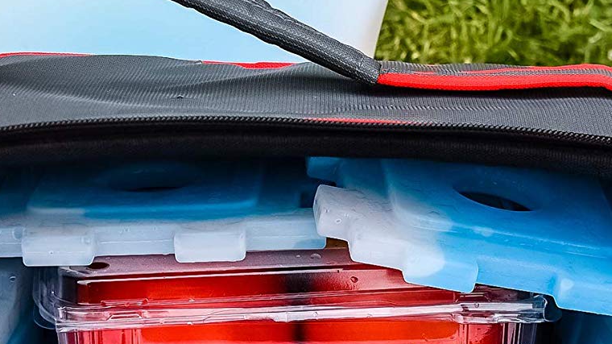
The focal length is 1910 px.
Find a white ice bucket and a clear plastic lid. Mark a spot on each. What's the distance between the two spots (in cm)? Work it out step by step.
White ice bucket: at (133, 11), depth ≈ 76.1 cm
Clear plastic lid: at (260, 292), depth ≈ 69.9 cm
Gap across the image ≈ 12.4 cm
Depth gap = 76.1 - 69.9 = 6.2 cm
Straight-line distance = √(gap across the image² + depth gap²) = √(12.4² + 6.2²) = 13.9 cm
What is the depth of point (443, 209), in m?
0.665
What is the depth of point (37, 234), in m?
0.667
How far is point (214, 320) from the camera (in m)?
0.695
